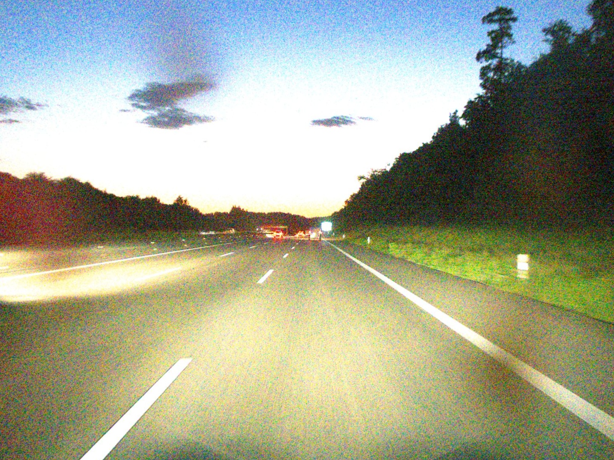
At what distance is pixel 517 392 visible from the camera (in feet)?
21.5

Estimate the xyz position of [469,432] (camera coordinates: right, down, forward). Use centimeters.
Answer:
(122, 145, 504)

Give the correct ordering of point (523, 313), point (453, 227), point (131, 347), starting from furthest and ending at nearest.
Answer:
point (453, 227), point (523, 313), point (131, 347)

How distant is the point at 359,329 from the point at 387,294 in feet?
19.8

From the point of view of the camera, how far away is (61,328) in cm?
1029

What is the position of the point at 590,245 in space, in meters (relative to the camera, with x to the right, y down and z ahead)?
(10.45, 0.52, 24.56)

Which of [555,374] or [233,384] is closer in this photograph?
[233,384]

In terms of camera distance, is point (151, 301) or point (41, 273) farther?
point (41, 273)

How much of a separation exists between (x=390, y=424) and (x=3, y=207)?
80.2 m

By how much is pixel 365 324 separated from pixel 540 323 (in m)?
3.13

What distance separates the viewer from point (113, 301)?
14.0 m

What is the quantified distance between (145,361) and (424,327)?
186 inches

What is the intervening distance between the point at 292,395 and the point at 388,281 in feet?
48.4

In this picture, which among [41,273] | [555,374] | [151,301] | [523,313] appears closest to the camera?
[555,374]

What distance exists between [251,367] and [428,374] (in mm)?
1957

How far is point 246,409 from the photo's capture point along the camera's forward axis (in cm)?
578

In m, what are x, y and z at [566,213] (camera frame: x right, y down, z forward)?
(12.31, -0.73, 31.59)

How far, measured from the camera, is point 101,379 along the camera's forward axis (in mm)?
6835

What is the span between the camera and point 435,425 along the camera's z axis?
209 inches

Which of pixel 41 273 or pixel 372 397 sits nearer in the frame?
pixel 372 397

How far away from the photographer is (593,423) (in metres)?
5.49

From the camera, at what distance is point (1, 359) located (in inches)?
305

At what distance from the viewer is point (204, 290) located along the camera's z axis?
16.8 meters
